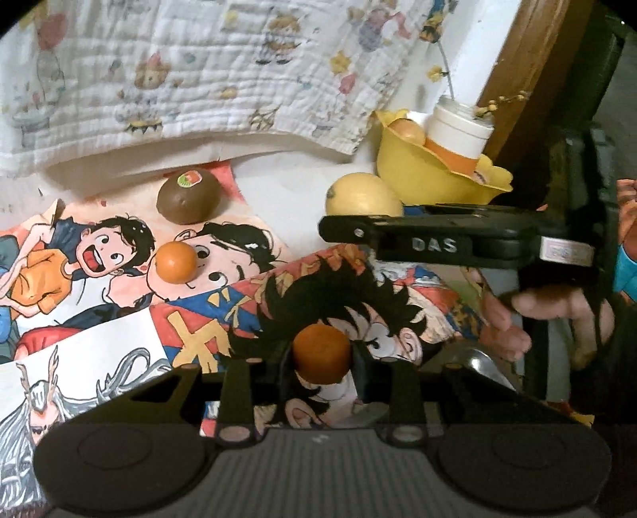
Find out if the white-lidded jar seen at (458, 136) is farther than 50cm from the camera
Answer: No.
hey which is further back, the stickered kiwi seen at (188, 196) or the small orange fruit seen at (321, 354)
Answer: Ranking the stickered kiwi seen at (188, 196) and the small orange fruit seen at (321, 354) by depth, the farther comes out as the stickered kiwi.
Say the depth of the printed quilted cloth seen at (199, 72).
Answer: In camera coordinates, the printed quilted cloth seen at (199, 72) has a depth of 19.1cm.
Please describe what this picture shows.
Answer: The picture shows a dark gripper above a surface covered with cartoon illustrations and several small round items, with a second hand-held device, a yellow container and a printed cloth nearby.
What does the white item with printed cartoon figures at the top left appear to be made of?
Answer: It appears to be made of soft, crinkled woven fabric.
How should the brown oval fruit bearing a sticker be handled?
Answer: Grip gently, without squeezing.
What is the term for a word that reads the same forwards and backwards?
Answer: Such a word is called a palindrome.
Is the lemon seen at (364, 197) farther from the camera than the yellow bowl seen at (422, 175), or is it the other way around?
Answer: Between the lemon seen at (364, 197) and the yellow bowl seen at (422, 175), the greater distance from the camera belongs to the yellow bowl.
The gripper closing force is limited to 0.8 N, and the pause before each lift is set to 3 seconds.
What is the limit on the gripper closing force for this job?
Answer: The gripper closing force is limited to 0.8 N.
